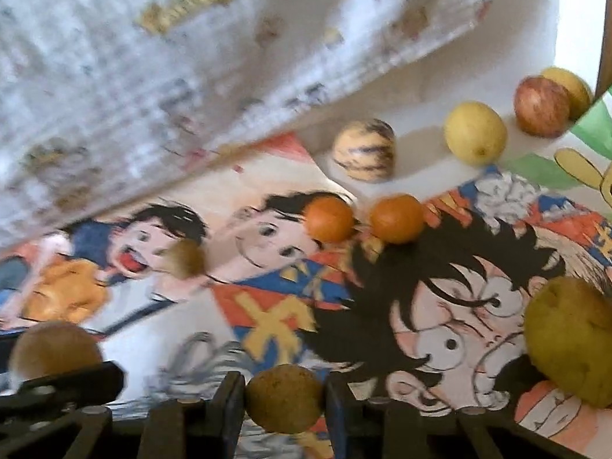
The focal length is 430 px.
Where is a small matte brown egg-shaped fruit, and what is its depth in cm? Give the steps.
Location: (283, 399)
Opposite edges: (284, 364), (284, 433)
Span in the image = 433 - 364 = 69 px
True span: about 2.2 cm
Depth = focal length * true span / span in the image = 430 * 2.2 / 69 = 13.7 cm
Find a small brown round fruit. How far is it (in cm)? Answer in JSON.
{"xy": [541, 103], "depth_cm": 35.4}
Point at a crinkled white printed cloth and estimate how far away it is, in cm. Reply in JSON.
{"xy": [33, 54], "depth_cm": 22.0}
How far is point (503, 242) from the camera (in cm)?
28.0
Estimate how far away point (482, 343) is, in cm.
22.6
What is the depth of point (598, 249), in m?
0.244
